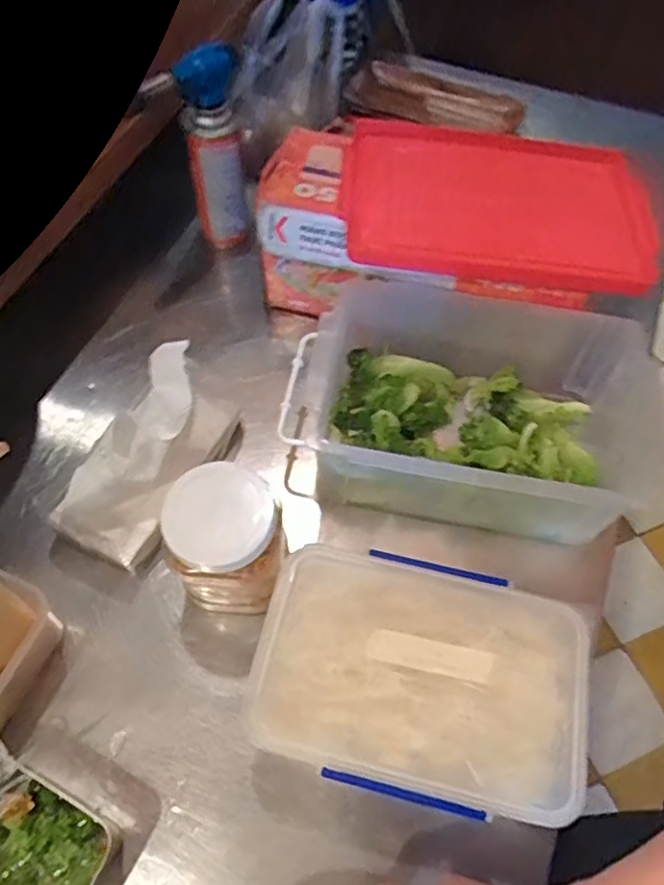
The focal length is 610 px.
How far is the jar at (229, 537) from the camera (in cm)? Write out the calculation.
Edges: (221, 461), (221, 613)
Real size ~ 12.9 cm
Apparent size = 613 - 461 = 152 px
Distance = focal length * real size / apparent size = 610 * 12.9 / 152 = 51.8 cm
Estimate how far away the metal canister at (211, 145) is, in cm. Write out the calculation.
Edges: (203, 44), (218, 250)
Real size ~ 24.7 cm
Apparent size = sqrt((218 - 203)**2 + (250 - 44)**2) = 207 px
Distance = focal length * real size / apparent size = 610 * 24.7 / 207 = 72.8 cm
